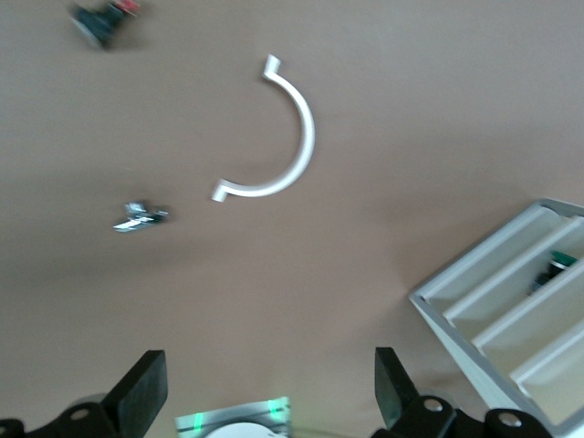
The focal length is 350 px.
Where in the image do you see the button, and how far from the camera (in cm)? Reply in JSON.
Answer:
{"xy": [555, 266], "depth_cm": 51.0}

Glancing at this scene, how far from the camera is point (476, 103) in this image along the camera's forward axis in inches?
20.29

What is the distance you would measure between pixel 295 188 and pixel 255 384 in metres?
0.351

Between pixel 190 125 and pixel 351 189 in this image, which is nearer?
pixel 190 125

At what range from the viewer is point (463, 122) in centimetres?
52.1

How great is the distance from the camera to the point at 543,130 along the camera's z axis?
0.551m

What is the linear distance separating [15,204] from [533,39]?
2.404ft

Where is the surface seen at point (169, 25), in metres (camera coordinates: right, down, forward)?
(-0.146, -0.231, 0.409)

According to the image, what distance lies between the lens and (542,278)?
0.519 m

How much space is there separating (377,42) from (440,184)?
230 millimetres

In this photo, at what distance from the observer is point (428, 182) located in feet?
1.782

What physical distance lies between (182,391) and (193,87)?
474mm

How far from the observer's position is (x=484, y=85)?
509 mm

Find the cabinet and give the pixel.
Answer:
(497,315)

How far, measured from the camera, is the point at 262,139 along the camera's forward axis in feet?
1.552

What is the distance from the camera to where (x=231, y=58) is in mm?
433

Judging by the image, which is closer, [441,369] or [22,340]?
[22,340]

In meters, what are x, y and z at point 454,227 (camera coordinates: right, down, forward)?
(0.263, 0.008, 0.579)

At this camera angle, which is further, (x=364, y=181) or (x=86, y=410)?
(x=364, y=181)
